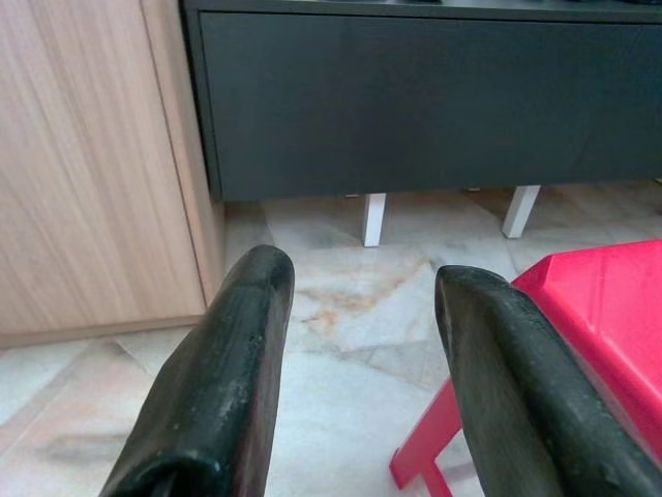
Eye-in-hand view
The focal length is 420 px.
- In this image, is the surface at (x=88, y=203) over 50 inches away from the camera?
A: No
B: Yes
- A
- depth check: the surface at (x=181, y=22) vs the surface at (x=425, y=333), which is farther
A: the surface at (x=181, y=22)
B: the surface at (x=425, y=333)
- B
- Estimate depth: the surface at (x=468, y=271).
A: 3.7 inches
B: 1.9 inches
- A
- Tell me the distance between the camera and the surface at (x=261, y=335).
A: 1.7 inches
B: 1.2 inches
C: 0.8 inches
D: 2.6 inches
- D
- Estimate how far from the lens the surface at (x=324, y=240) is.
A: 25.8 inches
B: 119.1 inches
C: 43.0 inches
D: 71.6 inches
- C
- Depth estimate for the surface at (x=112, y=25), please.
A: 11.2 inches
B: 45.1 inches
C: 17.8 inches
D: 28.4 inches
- C
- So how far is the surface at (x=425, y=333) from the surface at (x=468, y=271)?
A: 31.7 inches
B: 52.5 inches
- A
